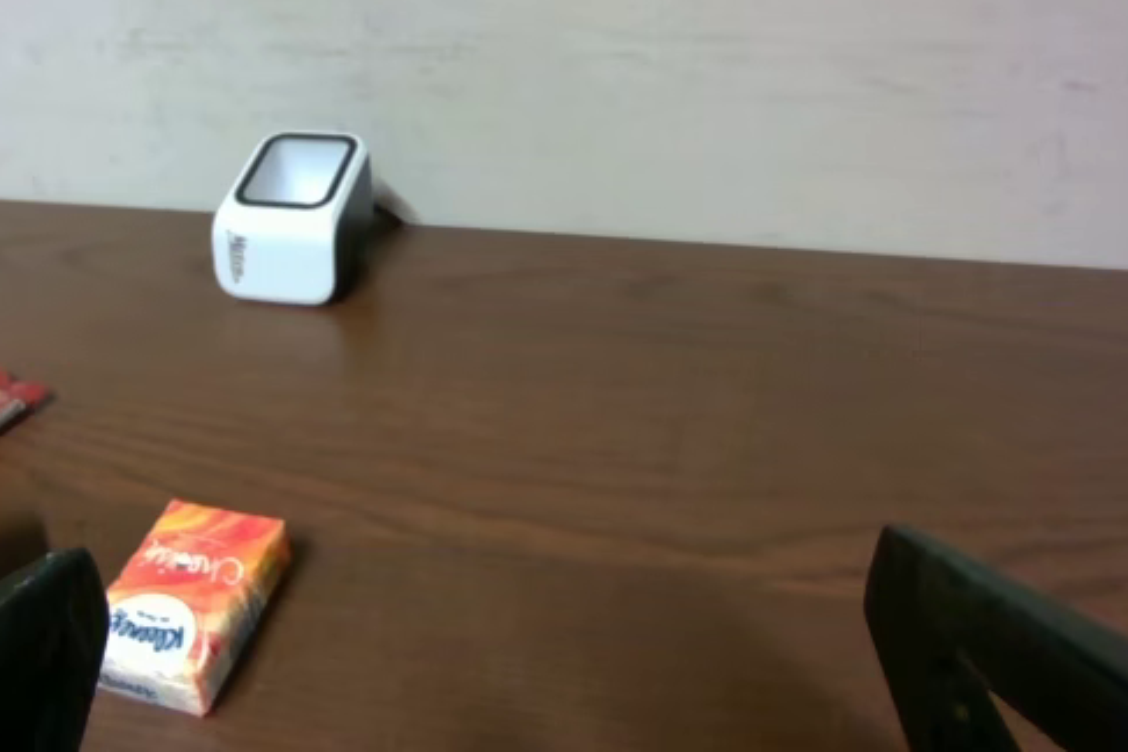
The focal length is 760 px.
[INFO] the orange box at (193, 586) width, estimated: 5.2 cm.
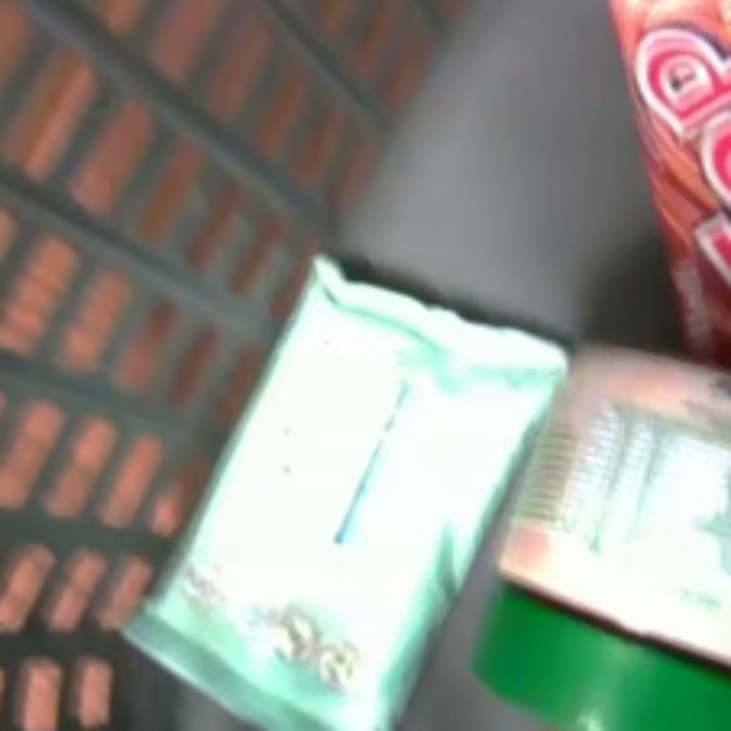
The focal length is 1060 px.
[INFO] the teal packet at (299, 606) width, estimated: 7.6 cm.
